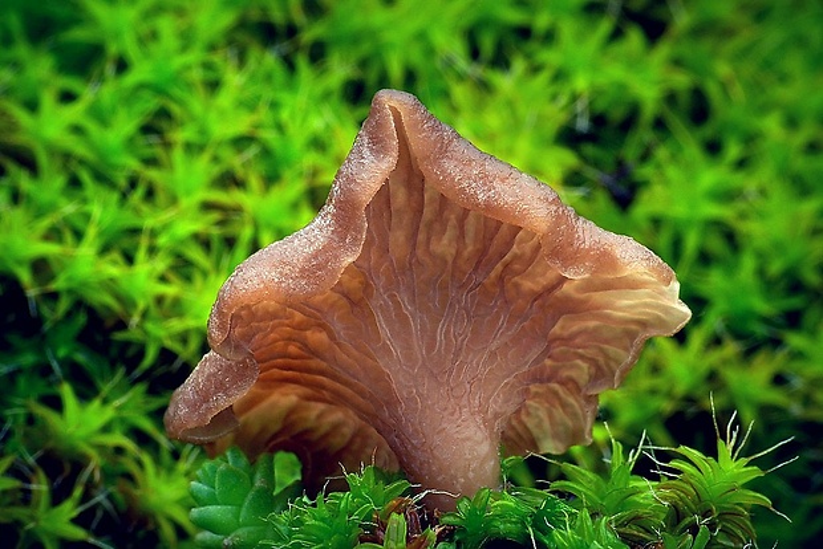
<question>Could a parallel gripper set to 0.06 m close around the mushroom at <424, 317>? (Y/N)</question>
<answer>Y.</answer>
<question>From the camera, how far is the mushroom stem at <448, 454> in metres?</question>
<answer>Around 0.082 m.</answer>
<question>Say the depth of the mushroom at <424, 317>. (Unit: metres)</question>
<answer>Around 0.082 m.</answer>
